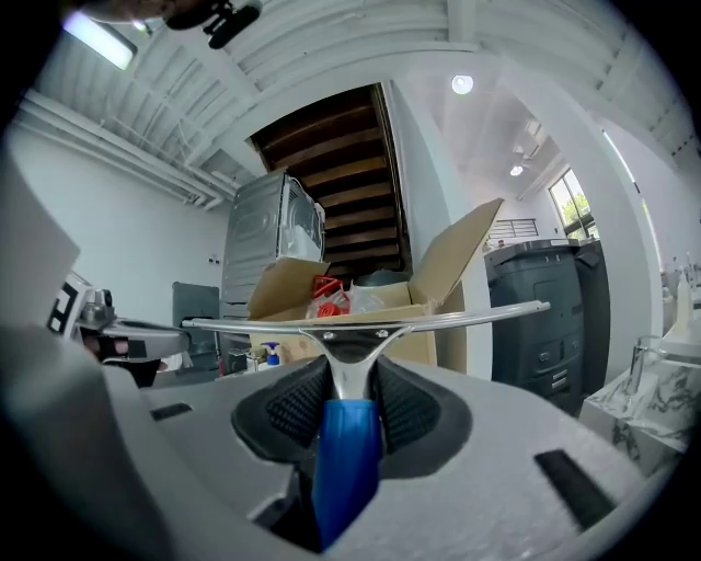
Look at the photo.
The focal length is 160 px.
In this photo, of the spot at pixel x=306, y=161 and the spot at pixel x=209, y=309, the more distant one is the spot at pixel x=209, y=309.
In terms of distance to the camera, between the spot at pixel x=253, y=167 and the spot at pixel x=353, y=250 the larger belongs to the spot at pixel x=353, y=250.
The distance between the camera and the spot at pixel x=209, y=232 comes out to 1.9m.
